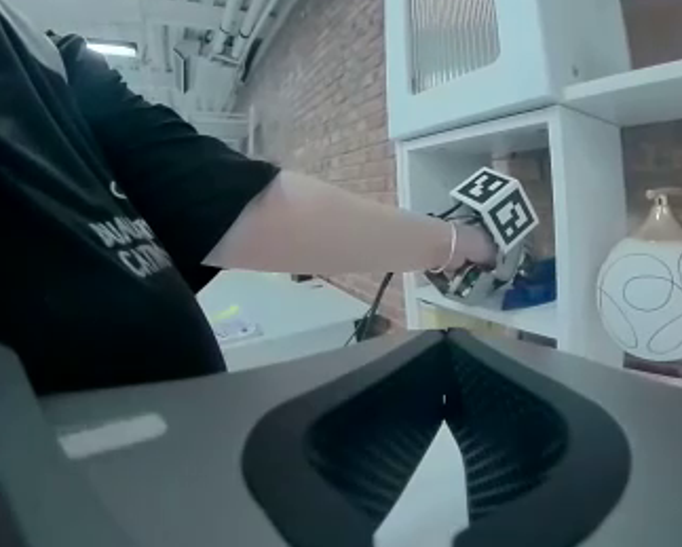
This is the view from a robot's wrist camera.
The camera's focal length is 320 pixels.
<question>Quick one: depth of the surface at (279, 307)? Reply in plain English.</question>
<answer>In camera coordinates, the surface at (279, 307) has a depth of 138.7 centimeters.</answer>
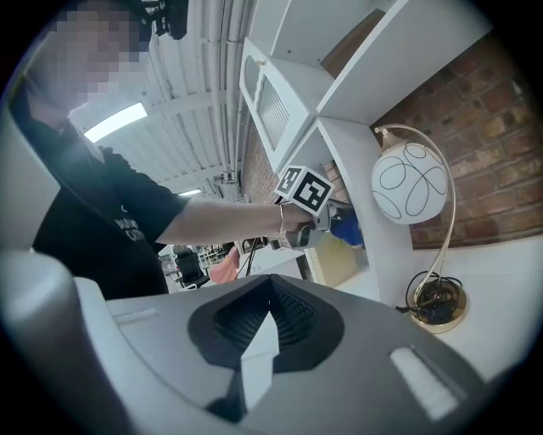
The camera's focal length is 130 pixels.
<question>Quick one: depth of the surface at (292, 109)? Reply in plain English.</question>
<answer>In camera coordinates, the surface at (292, 109) has a depth of 27.5 centimeters.</answer>
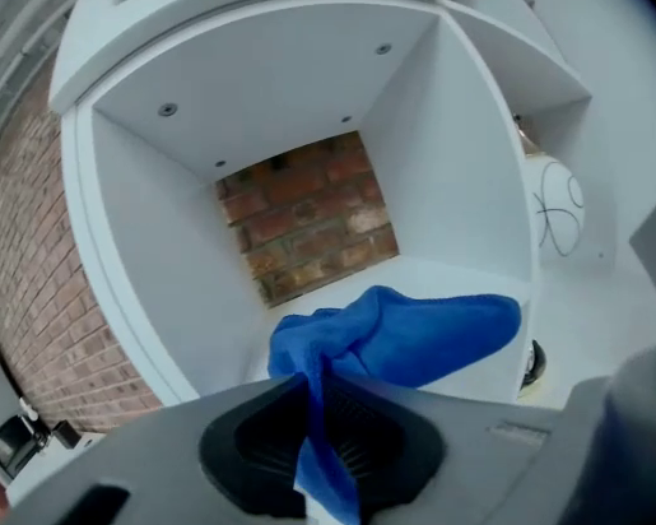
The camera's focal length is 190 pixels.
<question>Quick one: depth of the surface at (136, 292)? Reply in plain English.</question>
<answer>In camera coordinates, the surface at (136, 292) has a depth of 7.2 centimeters.</answer>
